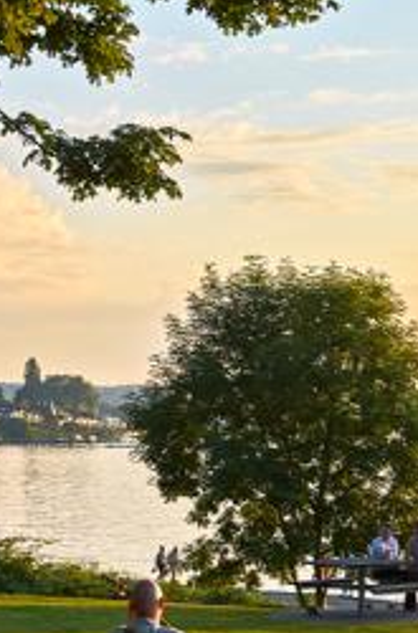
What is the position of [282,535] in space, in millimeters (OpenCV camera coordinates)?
(2148, 6412, 48778)

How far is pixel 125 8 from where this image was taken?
1680cm

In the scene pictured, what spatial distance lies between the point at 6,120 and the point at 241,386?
33341mm

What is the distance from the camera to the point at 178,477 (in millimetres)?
50925

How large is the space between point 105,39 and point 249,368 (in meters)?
33.3

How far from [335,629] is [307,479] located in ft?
77.3

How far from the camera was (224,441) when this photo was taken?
48879 mm

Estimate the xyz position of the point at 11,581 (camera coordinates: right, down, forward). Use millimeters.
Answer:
(-4573, 6106, 38315)

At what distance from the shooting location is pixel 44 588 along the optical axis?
125 ft

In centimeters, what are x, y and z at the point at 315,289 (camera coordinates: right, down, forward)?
(325, -82, 5036)

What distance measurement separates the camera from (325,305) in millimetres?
49616

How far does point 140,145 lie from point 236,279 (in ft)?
118

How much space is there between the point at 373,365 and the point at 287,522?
522cm

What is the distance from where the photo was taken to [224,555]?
4962 centimetres

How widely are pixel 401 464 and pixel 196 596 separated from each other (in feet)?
28.0

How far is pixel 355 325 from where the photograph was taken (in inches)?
1914

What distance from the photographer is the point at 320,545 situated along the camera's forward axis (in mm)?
47749

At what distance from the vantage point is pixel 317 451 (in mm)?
48243
